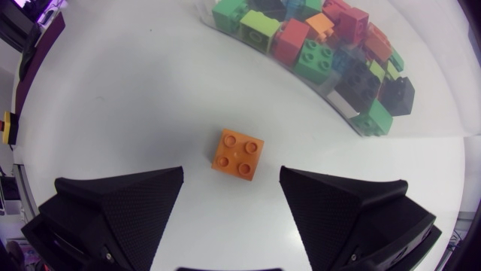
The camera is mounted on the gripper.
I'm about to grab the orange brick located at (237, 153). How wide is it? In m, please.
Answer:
0.032
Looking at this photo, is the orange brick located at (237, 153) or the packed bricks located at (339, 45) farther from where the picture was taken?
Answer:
orange brick
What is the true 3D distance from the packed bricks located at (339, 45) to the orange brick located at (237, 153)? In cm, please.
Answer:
10.1
